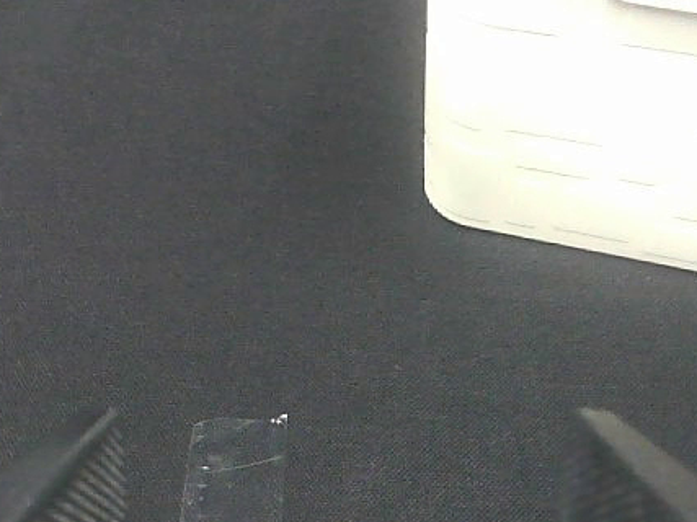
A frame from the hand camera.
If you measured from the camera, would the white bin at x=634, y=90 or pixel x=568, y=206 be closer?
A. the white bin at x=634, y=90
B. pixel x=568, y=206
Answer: A
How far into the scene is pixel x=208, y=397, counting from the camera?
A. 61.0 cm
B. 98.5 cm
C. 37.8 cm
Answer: C
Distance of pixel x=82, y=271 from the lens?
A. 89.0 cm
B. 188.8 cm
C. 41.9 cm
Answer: C
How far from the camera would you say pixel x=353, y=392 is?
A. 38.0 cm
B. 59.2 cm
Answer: A
